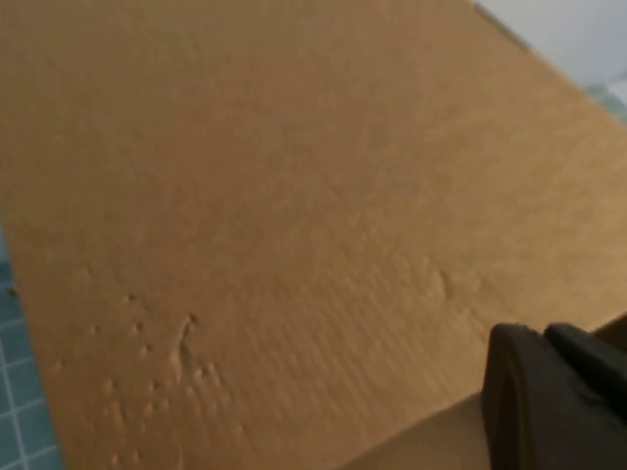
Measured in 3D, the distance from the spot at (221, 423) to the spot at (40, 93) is 17 cm.
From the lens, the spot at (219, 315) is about 19 cm away.
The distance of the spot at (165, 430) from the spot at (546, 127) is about 22 cm.
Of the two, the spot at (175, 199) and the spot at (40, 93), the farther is the spot at (40, 93).
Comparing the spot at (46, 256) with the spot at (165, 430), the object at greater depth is the spot at (46, 256).
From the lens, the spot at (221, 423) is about 17 cm away.
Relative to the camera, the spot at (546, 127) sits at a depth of 28 cm.
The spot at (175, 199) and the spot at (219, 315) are 5 cm apart.
